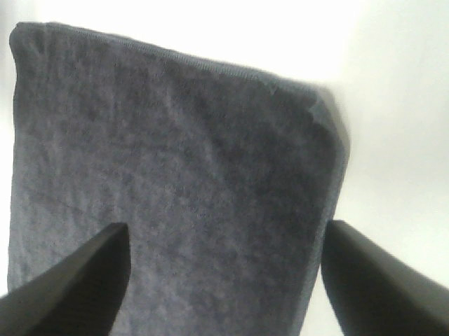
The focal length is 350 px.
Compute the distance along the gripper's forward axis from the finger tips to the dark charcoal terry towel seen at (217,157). Close to 122 mm.
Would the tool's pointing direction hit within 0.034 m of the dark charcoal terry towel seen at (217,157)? Yes.
